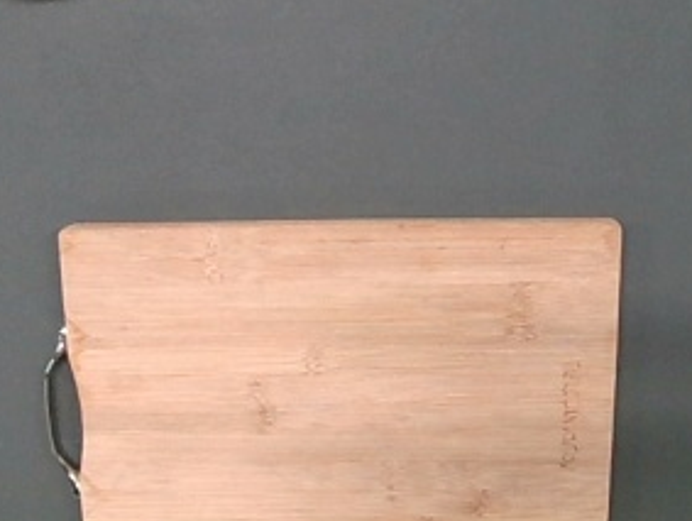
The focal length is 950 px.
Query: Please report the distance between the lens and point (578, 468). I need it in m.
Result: 0.58
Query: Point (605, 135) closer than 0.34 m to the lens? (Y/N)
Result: N.
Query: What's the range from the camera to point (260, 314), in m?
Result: 0.57
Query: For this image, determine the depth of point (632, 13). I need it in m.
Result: 0.54
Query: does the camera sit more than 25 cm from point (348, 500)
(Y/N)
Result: Y.
